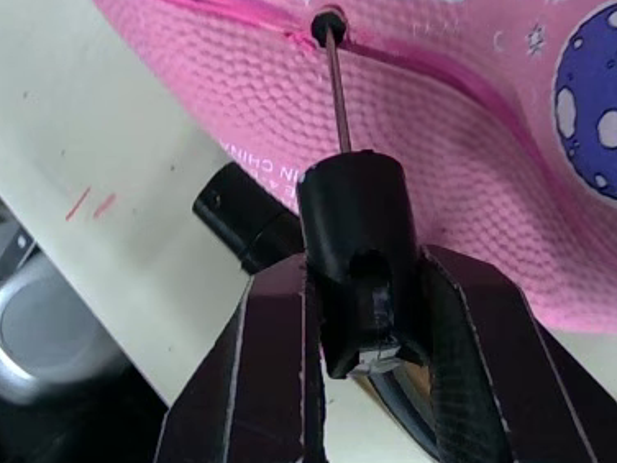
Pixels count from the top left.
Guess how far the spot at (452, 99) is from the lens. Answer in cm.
~12.0 cm
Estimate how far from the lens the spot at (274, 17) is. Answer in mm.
~119 mm
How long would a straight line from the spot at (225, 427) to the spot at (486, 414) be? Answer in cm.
~2.7 cm
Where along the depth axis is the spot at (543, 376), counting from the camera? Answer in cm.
~6.8 cm
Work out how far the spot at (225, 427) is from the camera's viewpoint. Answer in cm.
~6.4 cm
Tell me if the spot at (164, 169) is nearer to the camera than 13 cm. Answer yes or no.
no
